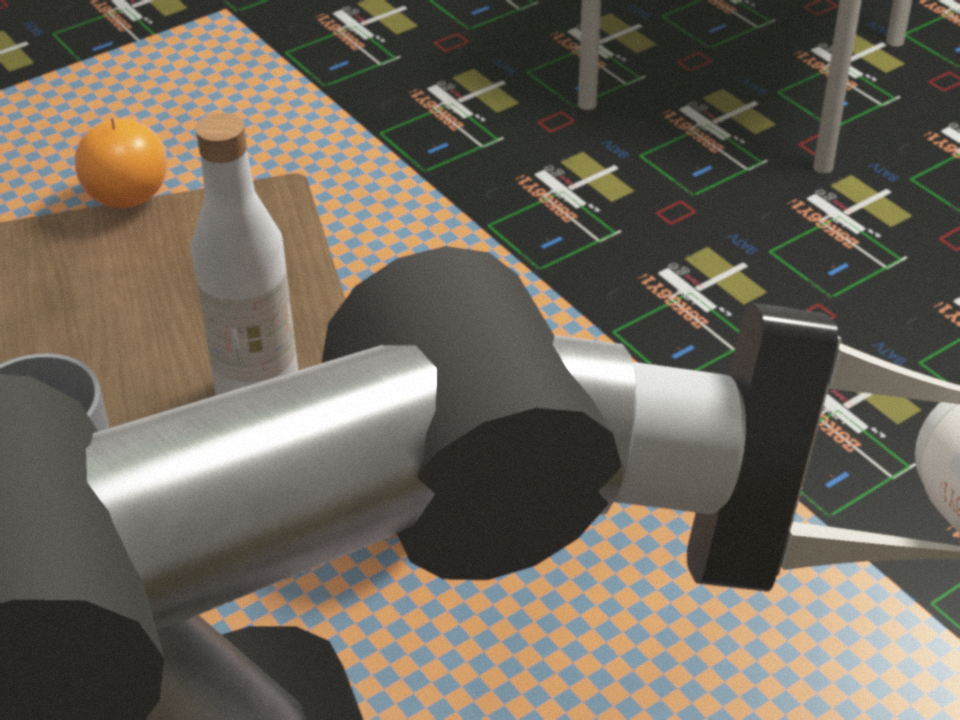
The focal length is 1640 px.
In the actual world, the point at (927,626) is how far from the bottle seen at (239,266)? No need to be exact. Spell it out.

Four hundred eighty-nine millimetres

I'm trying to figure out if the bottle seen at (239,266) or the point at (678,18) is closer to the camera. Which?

The bottle seen at (239,266)

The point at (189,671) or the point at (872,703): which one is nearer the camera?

The point at (189,671)

